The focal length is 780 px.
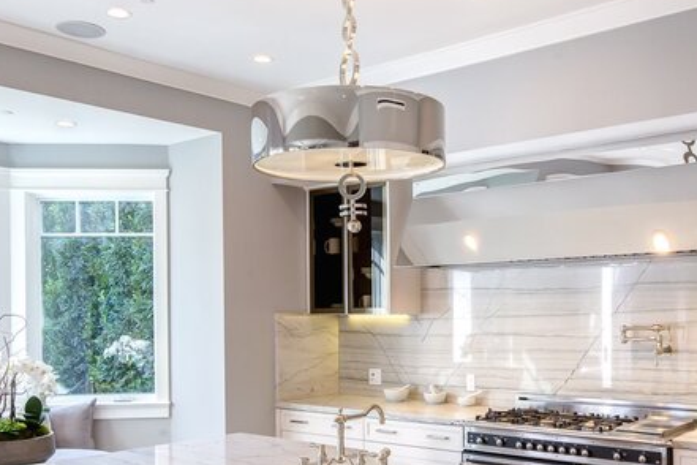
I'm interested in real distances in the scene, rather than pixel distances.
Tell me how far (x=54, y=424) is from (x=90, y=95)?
211 cm

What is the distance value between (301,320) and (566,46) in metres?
2.62

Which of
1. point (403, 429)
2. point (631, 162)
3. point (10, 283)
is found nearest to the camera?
point (631, 162)

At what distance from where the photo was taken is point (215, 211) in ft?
16.8

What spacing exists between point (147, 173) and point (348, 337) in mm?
1792

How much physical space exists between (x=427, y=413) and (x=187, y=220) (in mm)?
2084

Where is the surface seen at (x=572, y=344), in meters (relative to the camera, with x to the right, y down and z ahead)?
(1.30, 0.65, 4.33)

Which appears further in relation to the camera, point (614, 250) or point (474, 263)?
point (474, 263)

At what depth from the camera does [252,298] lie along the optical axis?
5157 millimetres

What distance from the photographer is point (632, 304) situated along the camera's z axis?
4.09 m

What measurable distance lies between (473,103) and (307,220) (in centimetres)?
170

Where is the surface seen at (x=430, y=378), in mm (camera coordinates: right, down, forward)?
(558, 985, 5093)

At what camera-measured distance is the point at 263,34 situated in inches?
166

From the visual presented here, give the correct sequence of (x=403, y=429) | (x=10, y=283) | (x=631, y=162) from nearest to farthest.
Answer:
(x=631, y=162) < (x=403, y=429) < (x=10, y=283)

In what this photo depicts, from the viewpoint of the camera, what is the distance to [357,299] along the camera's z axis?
17.0ft

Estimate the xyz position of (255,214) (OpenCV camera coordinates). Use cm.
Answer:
(-59, -10, 523)

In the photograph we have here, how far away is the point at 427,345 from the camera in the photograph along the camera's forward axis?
5115 millimetres

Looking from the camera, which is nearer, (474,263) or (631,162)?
(631,162)

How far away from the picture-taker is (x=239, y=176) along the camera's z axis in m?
5.18

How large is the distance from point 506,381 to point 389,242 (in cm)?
115

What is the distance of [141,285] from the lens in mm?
5657

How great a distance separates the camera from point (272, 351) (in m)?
5.26

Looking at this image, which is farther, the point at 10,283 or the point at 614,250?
the point at 10,283
